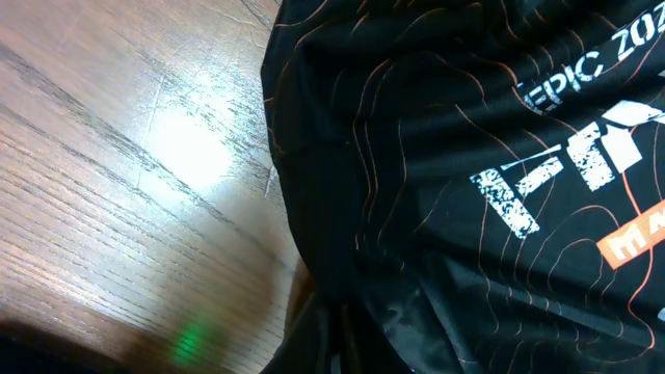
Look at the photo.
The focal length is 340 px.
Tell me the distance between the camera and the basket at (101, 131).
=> This photo doesn't show any basket.
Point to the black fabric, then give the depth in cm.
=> (468, 156), 14.3 centimeters
